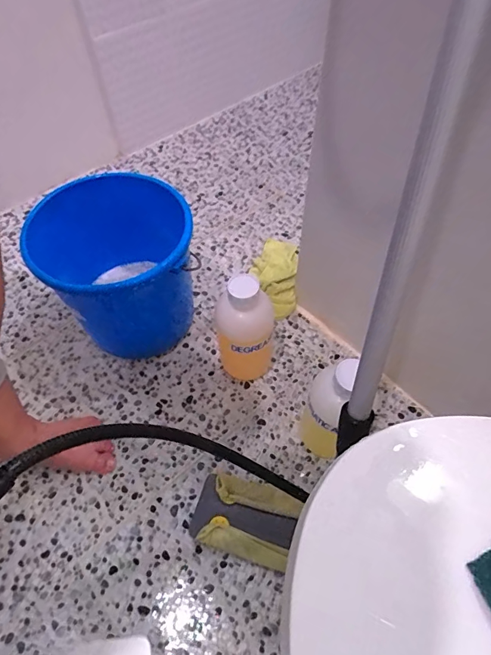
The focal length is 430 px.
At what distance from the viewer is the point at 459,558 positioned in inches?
9.76

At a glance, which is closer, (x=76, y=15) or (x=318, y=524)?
(x=318, y=524)

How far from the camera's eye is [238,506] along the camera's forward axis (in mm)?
656

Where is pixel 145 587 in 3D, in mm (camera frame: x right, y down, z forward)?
(-144, 374, 613)

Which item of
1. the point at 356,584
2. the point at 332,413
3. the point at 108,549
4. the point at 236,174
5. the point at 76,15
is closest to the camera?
the point at 356,584

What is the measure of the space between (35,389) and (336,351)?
0.563 metres

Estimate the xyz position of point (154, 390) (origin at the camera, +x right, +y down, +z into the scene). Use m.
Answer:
(-0.164, 0.114, 0.772)

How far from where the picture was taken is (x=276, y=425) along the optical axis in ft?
2.430

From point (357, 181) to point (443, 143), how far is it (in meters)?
0.175

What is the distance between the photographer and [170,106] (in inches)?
47.36

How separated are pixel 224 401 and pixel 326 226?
1.145 ft

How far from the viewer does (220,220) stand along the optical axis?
40.63 inches

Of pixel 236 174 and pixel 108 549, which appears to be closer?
pixel 108 549

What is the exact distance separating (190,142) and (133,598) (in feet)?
3.562

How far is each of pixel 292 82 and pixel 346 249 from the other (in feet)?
2.776

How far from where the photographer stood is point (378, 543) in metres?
0.257

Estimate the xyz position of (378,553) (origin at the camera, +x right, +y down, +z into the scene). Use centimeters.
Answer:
(7.9, 13.4, 25.4)

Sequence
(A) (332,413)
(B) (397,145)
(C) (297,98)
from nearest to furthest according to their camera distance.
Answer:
(B) (397,145)
(A) (332,413)
(C) (297,98)

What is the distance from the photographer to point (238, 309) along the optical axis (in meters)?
0.640

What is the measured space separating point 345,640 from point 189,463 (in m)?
0.496

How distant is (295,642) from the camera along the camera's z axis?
23.8cm

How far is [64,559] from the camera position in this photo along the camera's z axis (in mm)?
635

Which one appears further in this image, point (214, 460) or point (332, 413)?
point (214, 460)
